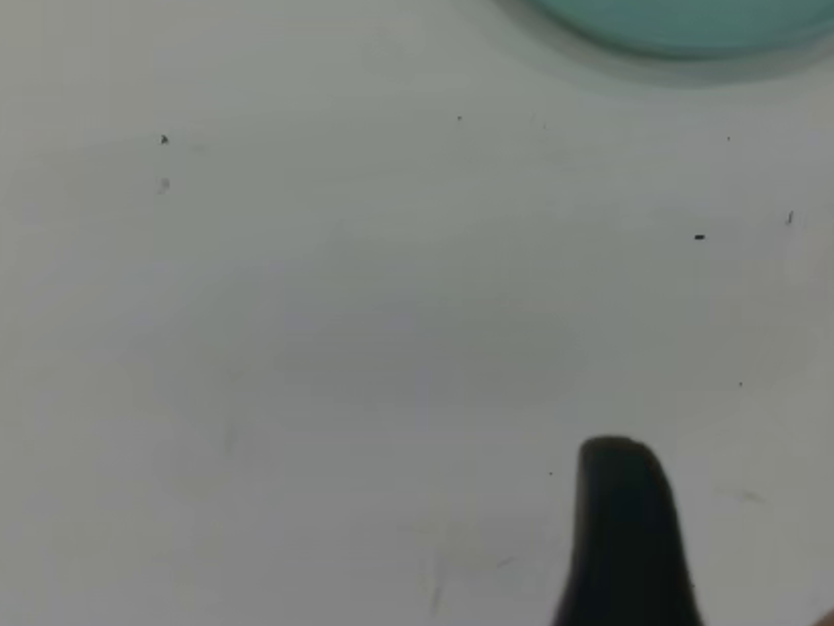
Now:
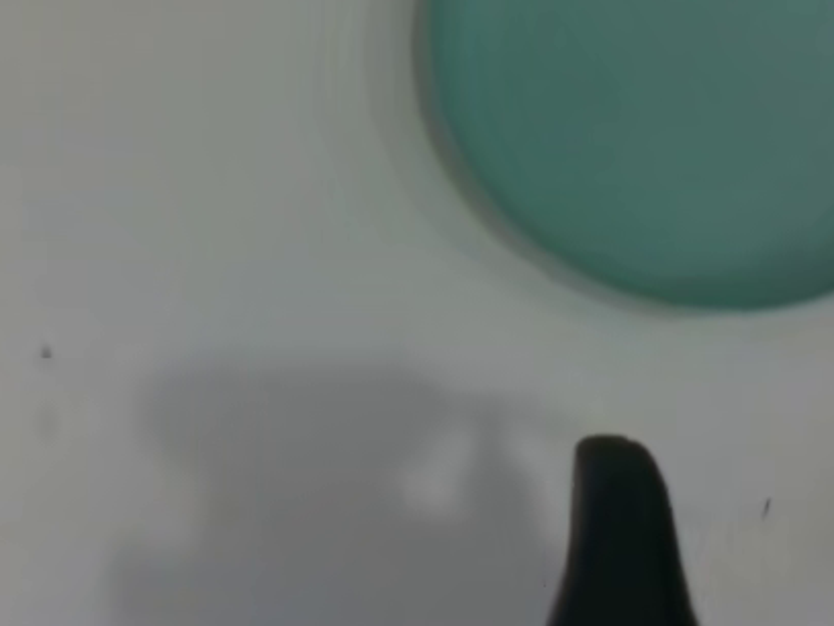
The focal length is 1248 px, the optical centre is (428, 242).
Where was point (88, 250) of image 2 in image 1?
[202, 64]
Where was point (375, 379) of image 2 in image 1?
[442, 144]
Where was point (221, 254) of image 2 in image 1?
[310, 61]
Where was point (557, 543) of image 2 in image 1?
on the gripper
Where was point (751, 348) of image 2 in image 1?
[769, 104]
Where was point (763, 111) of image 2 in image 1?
out of view
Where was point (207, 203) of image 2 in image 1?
[298, 26]
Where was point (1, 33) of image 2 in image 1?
out of view
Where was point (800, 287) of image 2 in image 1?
[803, 39]
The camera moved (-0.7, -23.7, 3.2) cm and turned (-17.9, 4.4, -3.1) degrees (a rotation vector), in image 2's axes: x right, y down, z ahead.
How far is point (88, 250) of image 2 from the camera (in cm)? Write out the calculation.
In image 1: (202, 64)
Lens distortion: small
Without the rotation = (202, 64) rotated by (17.9, -4.4, 3.1) degrees = (94, -392)
Disparity in y = -392 - 250 = -642 px
Pixels from centre = -392 - 242 = -634 px
Depth = (focal length * move down - pixels from centre * move ahead) / disparity = (1248 * (-23.7) - (-634) * 3.2) / (-642) = (-29577.6 - (-2028.8)) / (-642) = -27548.8 / (-642) = 42.9 cm
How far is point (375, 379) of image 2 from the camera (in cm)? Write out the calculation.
In image 1: (442, 144)
Lens distortion: small
Without the rotation = (442, 144) rotated by (17.9, -4.4, 3.1) degrees = (360, -274)
Disparity in y = -274 - 379 = -653 px
Pixels from centre = -274 - 242 = -516 px
Depth = (focal length * move down - pixels from centre * move ahead) / disparity = (1248 * (-23.7) - (-516) * 3.2) / (-653) = (-29577.6 - (-1651.2)) / (-653) = -27926.4 / (-653) = 42.8 cm
